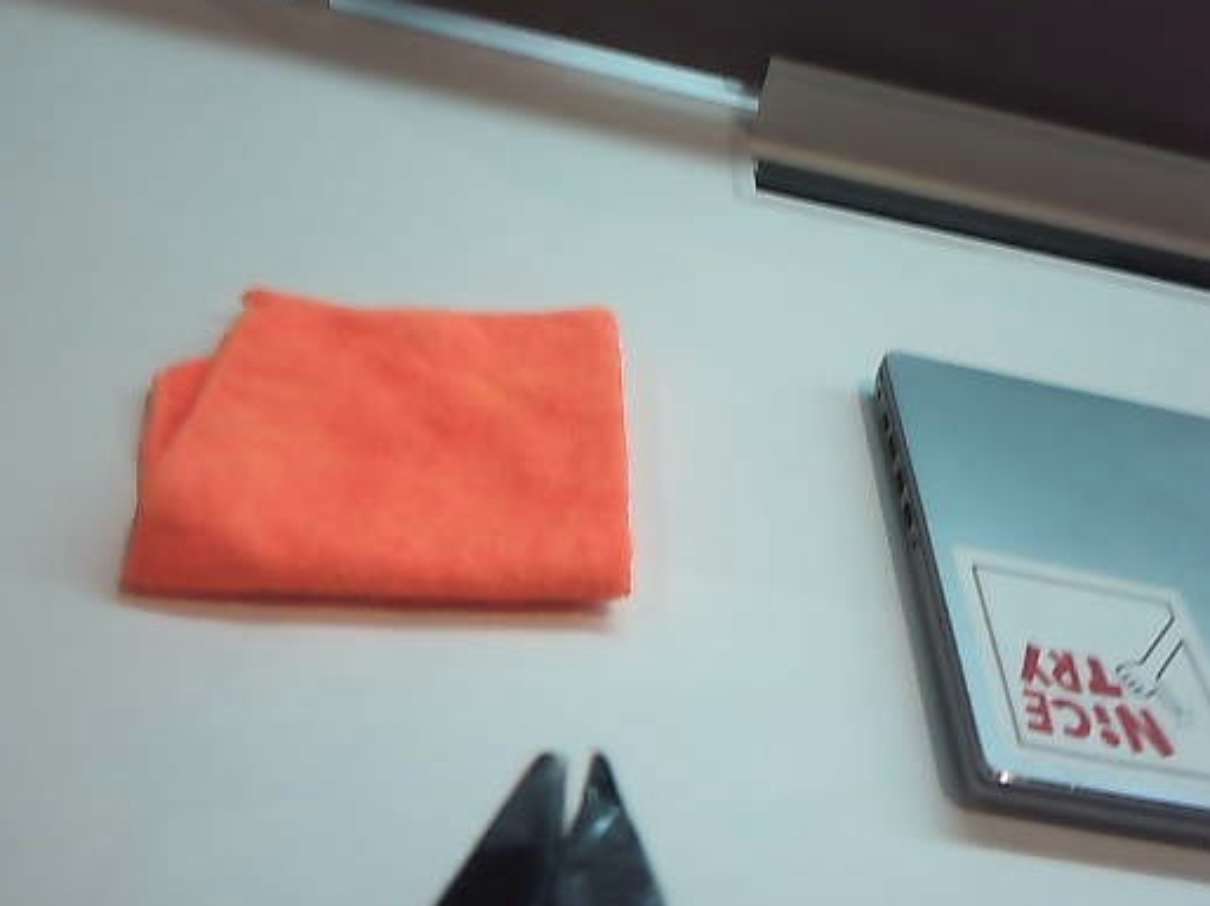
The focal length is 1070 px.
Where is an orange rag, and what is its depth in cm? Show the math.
Location: (387, 455)
Opposite edges: (141, 440), (624, 455)
Span in pixels = √((624 − 141)² + (455 − 440)²) = 483 px
Physical span ≈ 16.5 cm
Depth = focal length × physical span / span in pixels = 1070 × 16.5 / 483 = 36.6 cm
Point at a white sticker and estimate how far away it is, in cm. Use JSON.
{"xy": [1109, 685], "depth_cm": 35.9}
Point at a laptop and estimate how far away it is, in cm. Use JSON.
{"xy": [1161, 596], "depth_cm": 40.3}
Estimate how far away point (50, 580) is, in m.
0.322
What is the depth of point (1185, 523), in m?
0.446
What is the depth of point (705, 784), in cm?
31.6
